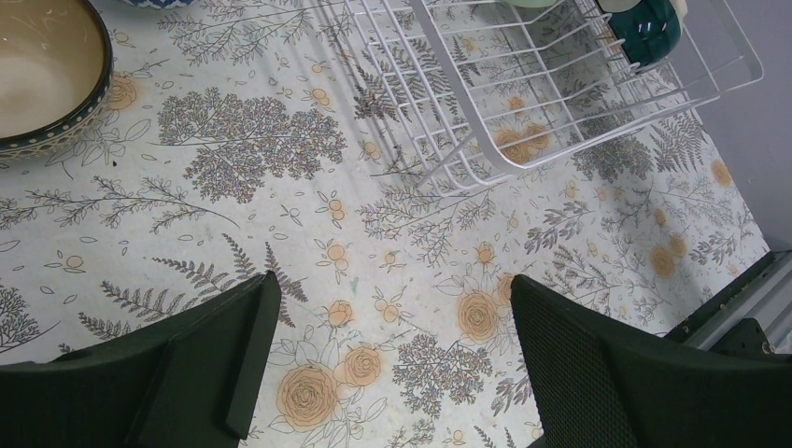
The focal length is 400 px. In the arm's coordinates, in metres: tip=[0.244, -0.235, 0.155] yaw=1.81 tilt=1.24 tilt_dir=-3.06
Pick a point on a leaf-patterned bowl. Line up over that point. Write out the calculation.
Leaf-patterned bowl: pixel (56, 50)
Going straight down, the gripper lands at: (307, 318)
Error right in the image ≈ -0.167 m
Error up in the image ≈ 0.149 m
Image right, in the arm's axes = (cos(yaw), sin(yaw)) = (cos(1.81), sin(1.81)) = (-0.237, 0.972)
Image up, in the arm's axes = (-sin(yaw), cos(yaw)) = (-0.972, -0.237)
Move = error right × image right + error up × image up = -0.167 × (-0.237, 0.972) + 0.149 × (-0.972, -0.237) = (-0.105, -0.198) m
Goal = tip + move = (0.244, -0.235) + (-0.105, -0.198) = (0.139, -0.433) m
Length of the move = √((-0.105)² + (-0.198)²) = 0.224 m
Lined up already (within 0.02 m)? 0.224 ≥ 0.02, so no
